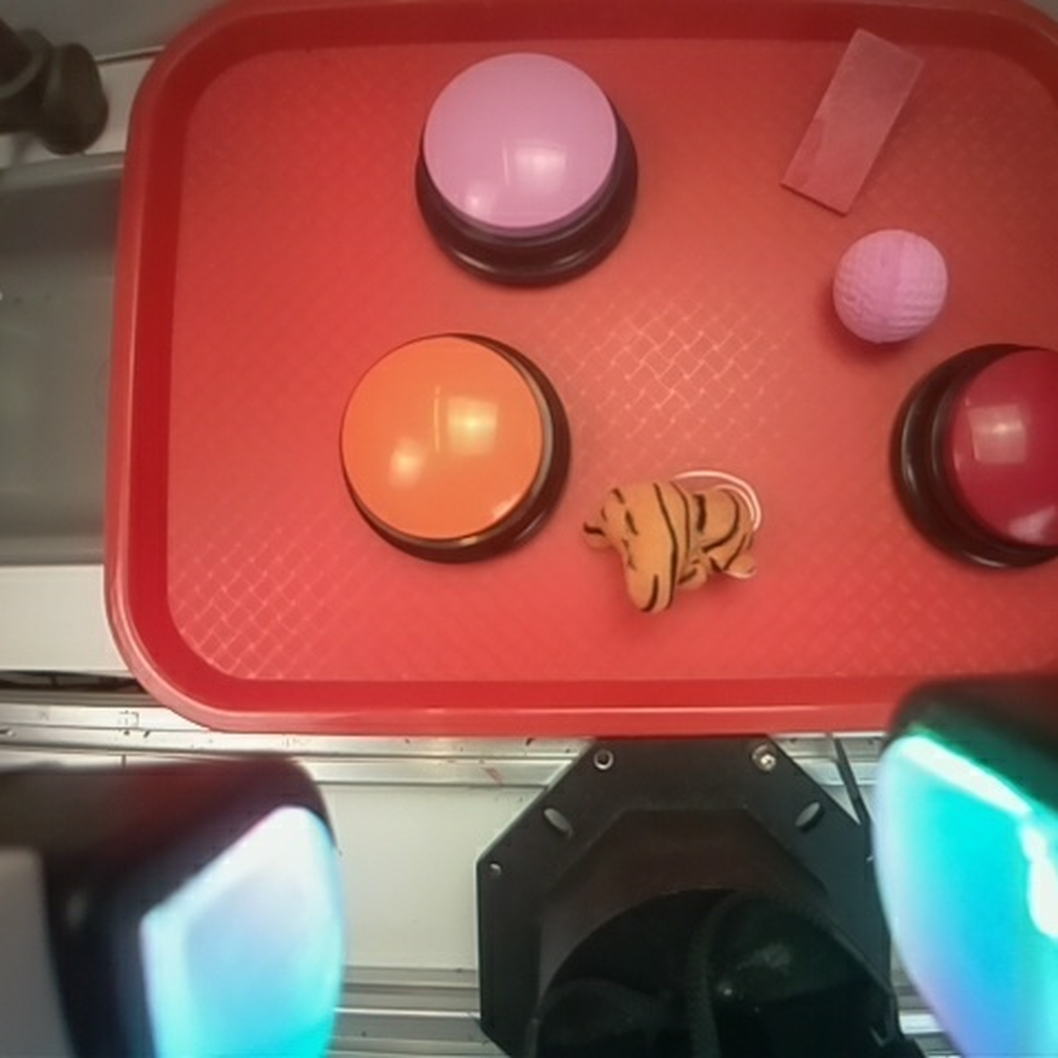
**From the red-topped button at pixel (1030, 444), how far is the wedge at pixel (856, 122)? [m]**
0.144

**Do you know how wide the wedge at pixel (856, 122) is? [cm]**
3.0

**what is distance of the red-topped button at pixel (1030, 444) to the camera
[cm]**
25.5

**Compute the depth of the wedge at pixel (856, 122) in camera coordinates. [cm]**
28.1

